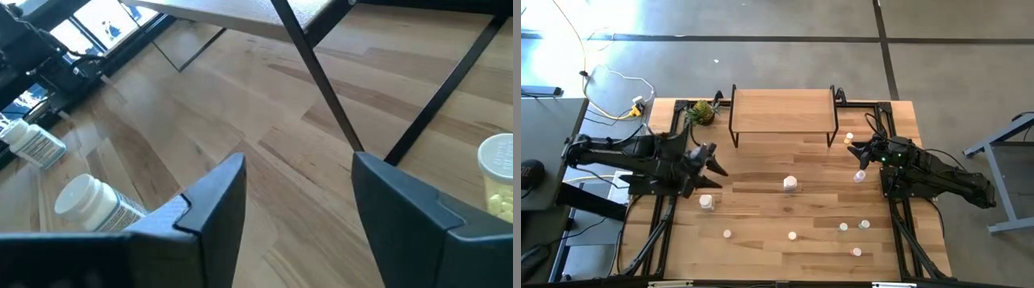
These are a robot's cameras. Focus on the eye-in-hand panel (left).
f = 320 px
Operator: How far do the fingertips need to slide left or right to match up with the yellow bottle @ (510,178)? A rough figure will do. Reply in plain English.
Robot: In the left-right direction, the yellow bottle @ (510,178) is displaced from the claw by 10 centimetres right.
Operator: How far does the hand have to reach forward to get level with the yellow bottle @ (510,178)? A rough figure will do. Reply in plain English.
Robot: To be level with the yellow bottle @ (510,178), the gripper must still advance 4 centimetres.
